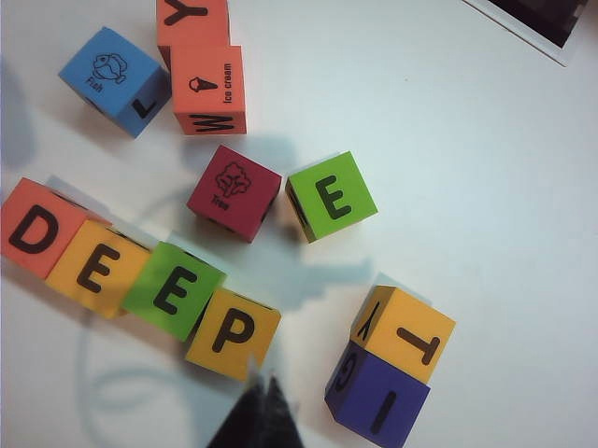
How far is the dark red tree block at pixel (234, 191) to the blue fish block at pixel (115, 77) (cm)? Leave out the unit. 11.7
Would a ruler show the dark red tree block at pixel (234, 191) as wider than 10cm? no
